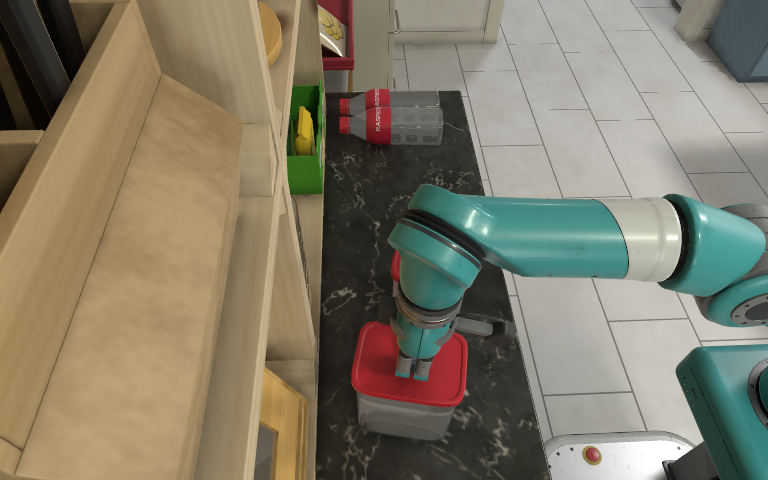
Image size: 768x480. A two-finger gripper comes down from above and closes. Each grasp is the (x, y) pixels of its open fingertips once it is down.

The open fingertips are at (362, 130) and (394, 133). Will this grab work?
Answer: Yes

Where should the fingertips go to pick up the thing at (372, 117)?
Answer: [[357, 126], [399, 129]]

